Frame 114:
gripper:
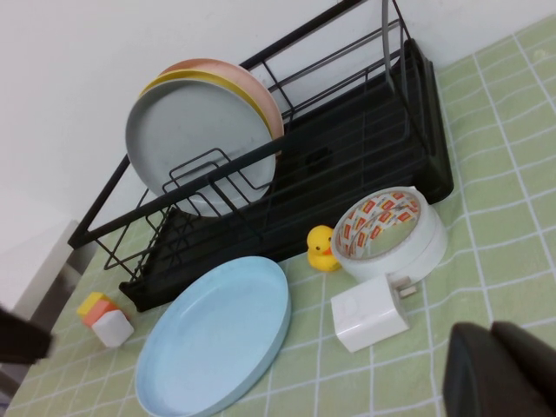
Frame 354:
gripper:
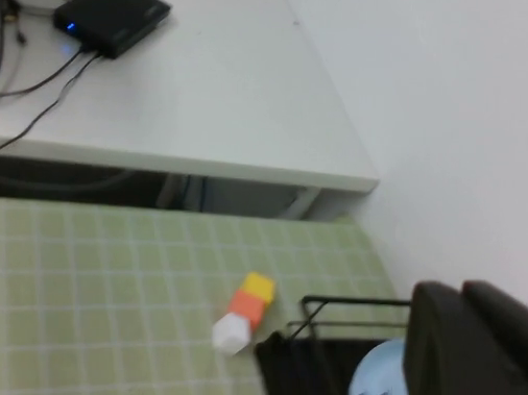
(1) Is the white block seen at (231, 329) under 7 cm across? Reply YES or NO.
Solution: YES
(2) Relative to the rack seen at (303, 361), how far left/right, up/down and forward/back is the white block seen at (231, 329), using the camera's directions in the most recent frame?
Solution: Left 8.0 cm; up 3.5 cm; back 0.1 cm
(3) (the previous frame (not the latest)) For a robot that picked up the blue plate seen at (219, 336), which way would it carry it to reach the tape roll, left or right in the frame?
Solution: Right
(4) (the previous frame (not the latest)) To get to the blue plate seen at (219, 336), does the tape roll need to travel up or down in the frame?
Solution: Down
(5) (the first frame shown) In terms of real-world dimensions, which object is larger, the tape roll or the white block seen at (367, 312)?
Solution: The tape roll
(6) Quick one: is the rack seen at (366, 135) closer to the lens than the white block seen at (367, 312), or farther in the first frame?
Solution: Farther
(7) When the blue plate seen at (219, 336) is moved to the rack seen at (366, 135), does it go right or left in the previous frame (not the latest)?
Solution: Right
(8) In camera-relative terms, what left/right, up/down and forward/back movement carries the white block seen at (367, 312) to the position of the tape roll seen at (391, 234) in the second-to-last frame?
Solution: Right 3.9 cm; up 5.7 cm; forward 9.5 cm
